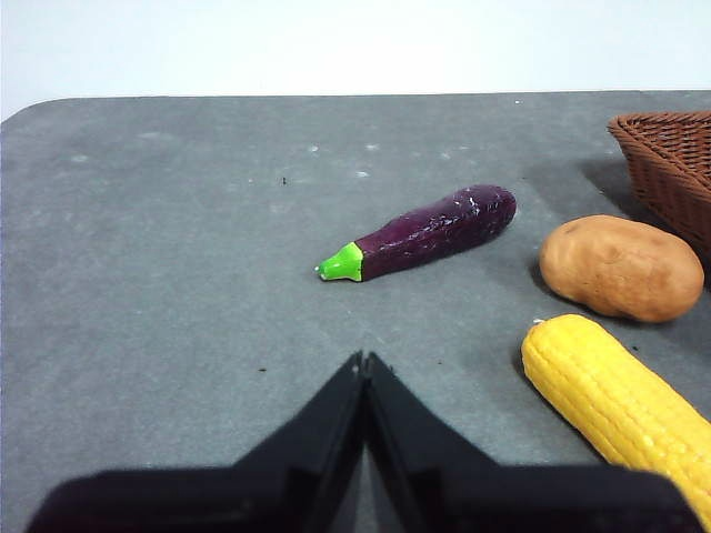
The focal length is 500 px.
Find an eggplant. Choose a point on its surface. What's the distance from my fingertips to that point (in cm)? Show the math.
Where the fingertips would meet: at (363, 369), depth ≈ 13.3 cm
Eggplant: at (428, 231), depth ≈ 35.7 cm
Ahead = object depth − fingertip depth = 35.7 − 13.3 = 22.4 cm
Right of the fingertips ≈ 4.6 cm
Down from the fingertips ≈ -5.2 cm
Distance = √(ahead² + right² + down²) = √(22.4² + 4.6² + (-5.2)²) = 23.5 cm
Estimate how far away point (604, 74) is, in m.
0.740
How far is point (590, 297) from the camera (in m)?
0.317
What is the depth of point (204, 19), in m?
0.656
